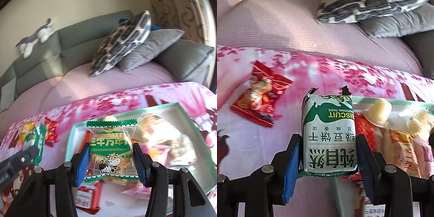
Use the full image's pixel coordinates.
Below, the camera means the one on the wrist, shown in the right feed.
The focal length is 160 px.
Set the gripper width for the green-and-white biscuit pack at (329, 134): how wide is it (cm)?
Probably around 3.9 cm.
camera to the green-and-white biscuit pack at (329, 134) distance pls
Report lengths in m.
That's 0.112 m.
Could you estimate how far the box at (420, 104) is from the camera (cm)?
Estimated at 31.8 cm.
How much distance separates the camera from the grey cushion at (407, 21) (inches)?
18.9 in, roughly.
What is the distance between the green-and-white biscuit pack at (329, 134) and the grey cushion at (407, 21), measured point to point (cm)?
~55.0 cm
